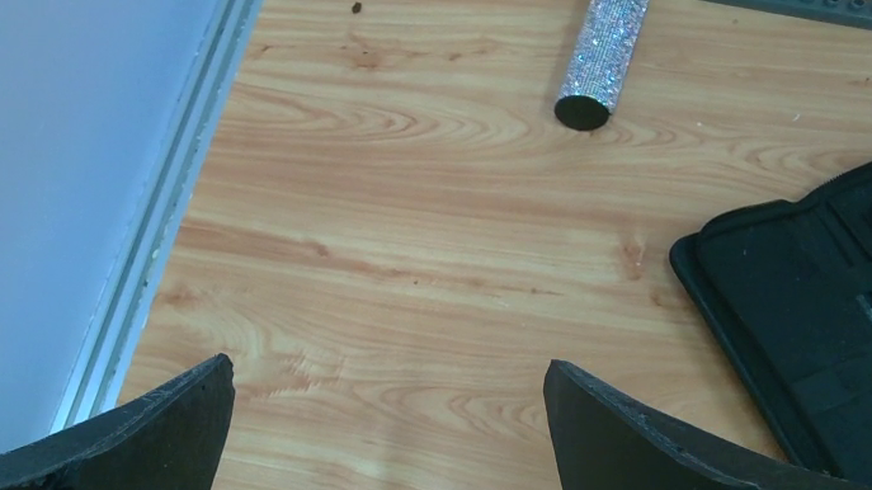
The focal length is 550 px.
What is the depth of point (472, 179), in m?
0.393
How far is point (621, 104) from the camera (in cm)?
40.0
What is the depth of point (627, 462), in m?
0.098
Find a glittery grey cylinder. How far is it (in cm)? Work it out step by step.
Position in the image: (587, 102)
Edges: (574, 52), (626, 68)
Size in pixels = sqrt((626 - 574)**2 + (68 - 52)**2) = 54 px
Physical size ~ 3.7 cm
Depth = focal length * physical size / size in pixels = 550 * 3.7 / 54 = 37.7 cm
